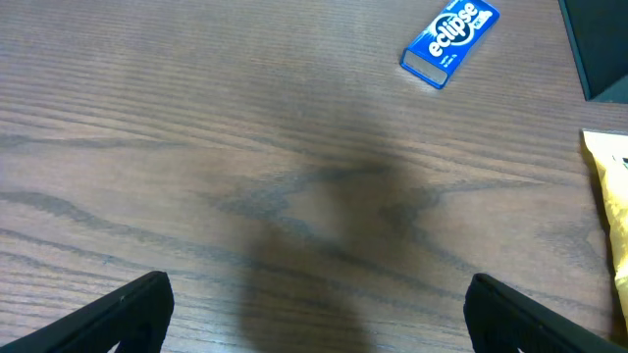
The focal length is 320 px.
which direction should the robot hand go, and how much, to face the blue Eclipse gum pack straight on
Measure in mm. 83 mm to the right, 50 mm up
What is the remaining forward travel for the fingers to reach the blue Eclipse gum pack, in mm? 170 mm
